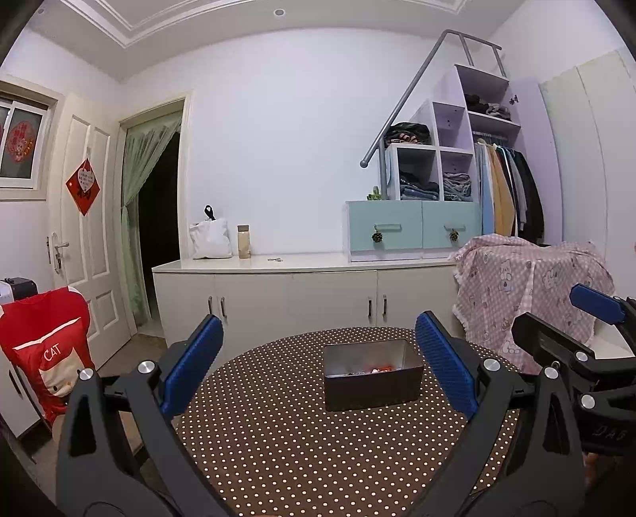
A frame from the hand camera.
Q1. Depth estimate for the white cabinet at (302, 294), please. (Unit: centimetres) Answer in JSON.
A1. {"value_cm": 105.6}

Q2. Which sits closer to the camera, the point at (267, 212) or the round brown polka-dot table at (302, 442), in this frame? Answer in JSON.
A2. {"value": "round brown polka-dot table at (302, 442)"}

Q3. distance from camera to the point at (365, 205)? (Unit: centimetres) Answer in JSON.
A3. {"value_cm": 110.8}

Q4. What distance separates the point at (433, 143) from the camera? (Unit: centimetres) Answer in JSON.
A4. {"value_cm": 109.7}

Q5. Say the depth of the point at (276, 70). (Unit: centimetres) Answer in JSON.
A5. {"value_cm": 138.2}

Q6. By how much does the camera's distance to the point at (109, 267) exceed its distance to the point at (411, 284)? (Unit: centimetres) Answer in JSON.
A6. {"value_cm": 42.8}

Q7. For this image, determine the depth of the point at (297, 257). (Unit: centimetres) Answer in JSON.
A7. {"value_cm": 137.8}

